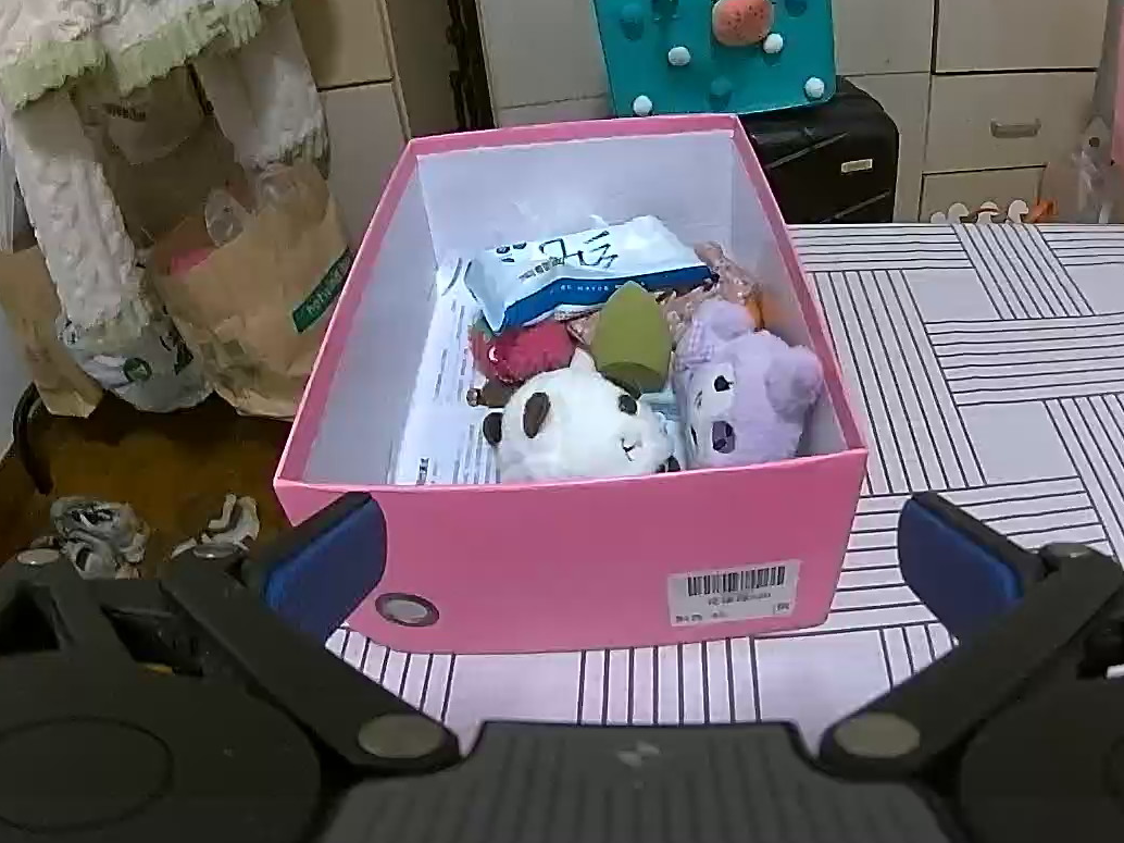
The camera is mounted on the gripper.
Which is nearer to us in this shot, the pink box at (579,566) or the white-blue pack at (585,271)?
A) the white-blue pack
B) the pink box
B) the pink box
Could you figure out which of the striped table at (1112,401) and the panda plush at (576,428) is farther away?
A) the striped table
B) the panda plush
A) the striped table
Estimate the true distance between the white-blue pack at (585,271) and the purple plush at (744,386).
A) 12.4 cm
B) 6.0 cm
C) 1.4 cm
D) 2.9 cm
A) 12.4 cm
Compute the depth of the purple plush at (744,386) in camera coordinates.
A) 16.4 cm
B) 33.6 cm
B) 33.6 cm
